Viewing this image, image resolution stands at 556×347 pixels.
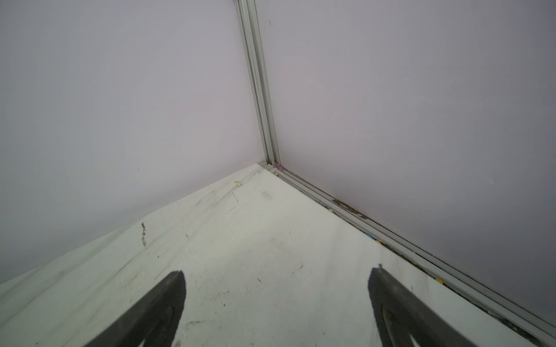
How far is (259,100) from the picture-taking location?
488mm

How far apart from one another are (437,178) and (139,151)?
19.78 inches

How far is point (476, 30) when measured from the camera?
178mm

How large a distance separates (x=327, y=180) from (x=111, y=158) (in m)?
0.43

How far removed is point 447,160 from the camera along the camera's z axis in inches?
9.20

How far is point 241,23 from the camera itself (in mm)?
429

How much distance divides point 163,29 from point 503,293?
62.1cm

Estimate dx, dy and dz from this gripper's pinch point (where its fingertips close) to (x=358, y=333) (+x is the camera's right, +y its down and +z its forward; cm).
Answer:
(8.2, 10.0, 9.5)

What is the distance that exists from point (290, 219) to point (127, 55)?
38.7 centimetres

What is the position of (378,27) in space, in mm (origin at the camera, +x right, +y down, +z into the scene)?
(129, -163, 241)

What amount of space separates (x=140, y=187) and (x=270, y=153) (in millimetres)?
315

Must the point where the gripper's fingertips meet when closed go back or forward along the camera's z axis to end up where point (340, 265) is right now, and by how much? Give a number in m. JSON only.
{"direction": "forward", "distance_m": 0.156}

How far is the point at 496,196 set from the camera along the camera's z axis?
20.9 centimetres

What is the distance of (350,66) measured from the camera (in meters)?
0.29

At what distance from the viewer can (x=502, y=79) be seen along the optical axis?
0.18 m

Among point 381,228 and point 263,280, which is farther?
point 381,228

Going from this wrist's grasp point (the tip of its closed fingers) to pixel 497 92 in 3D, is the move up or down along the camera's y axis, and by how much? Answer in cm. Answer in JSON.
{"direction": "up", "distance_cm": 11.6}

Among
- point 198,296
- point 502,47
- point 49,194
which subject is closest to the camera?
point 502,47

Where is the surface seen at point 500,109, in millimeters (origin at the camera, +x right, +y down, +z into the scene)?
(214, -52, 184)

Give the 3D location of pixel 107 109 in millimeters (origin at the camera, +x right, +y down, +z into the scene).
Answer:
(-295, -96, 346)

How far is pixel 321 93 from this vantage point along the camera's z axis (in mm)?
351

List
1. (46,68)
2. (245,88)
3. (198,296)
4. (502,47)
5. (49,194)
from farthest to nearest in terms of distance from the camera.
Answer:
(245,88), (49,194), (46,68), (198,296), (502,47)

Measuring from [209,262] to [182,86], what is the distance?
0.32 meters

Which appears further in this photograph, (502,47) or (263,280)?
(263,280)

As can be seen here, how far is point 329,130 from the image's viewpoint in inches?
14.55

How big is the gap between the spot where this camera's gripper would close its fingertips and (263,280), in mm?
177

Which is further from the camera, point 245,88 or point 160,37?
point 245,88
